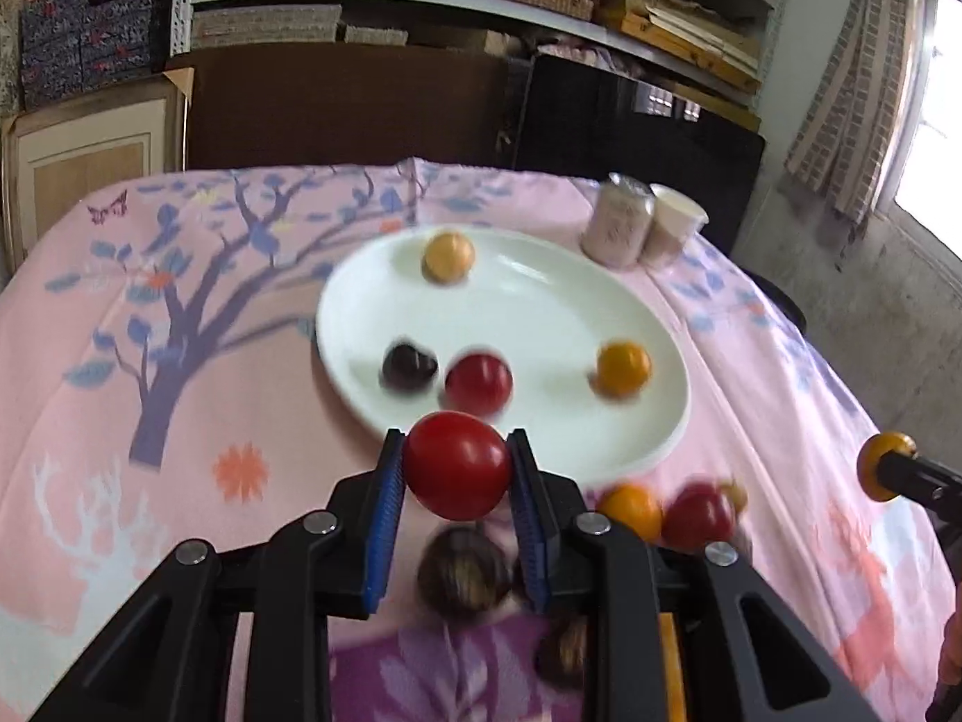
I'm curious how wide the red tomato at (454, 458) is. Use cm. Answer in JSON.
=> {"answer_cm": 3.0}
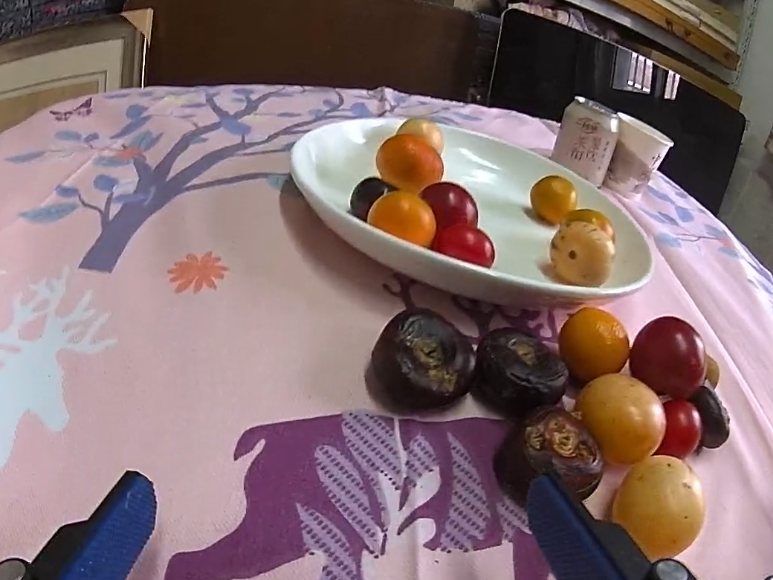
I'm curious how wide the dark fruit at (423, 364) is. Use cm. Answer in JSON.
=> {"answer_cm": 4.1}
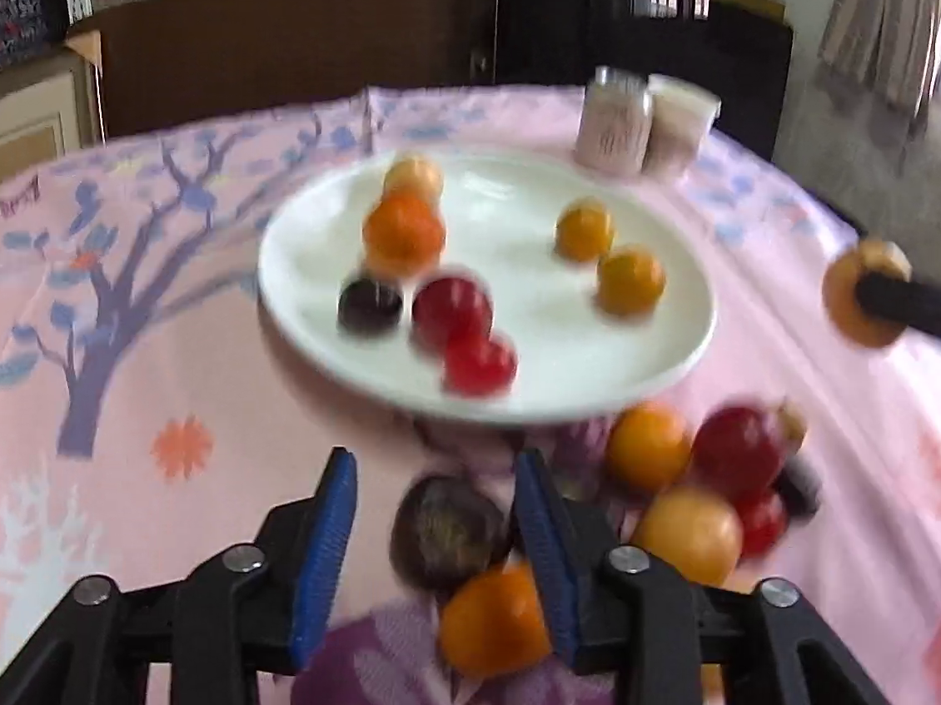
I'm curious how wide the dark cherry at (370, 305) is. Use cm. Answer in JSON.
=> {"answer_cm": 3.1}
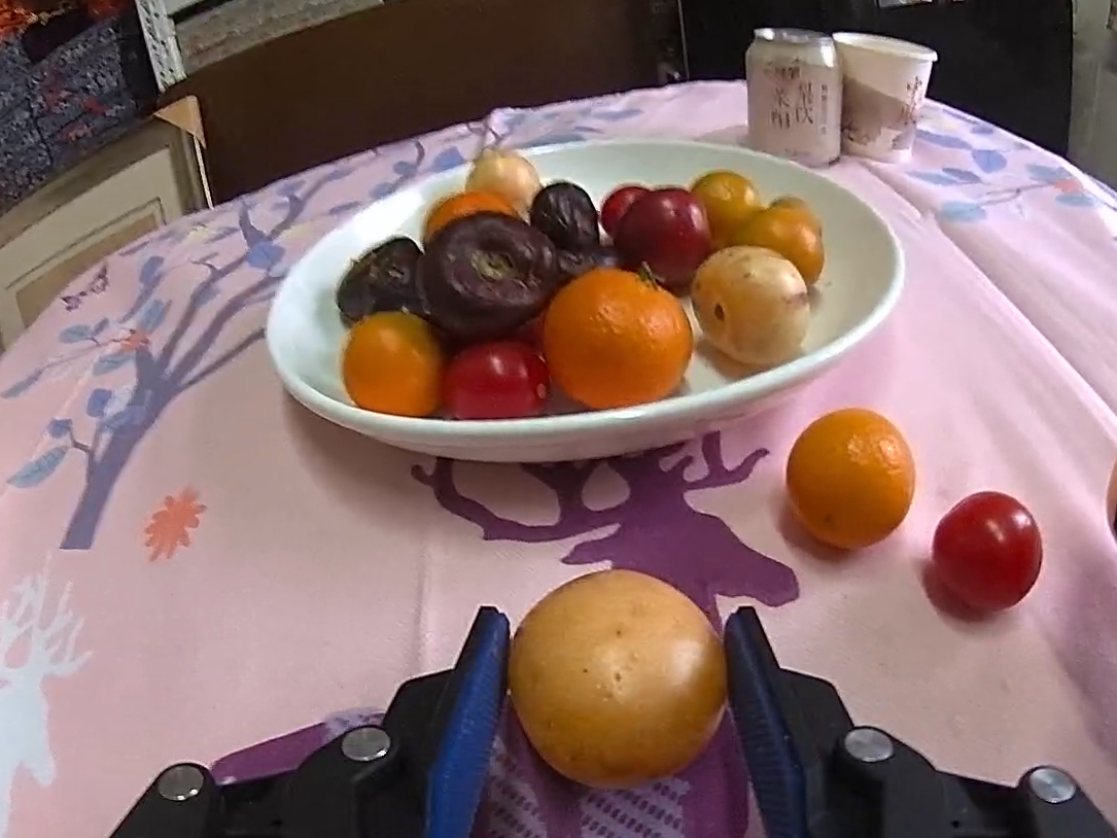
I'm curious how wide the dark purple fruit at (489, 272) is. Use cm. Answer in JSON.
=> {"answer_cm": 4.2}
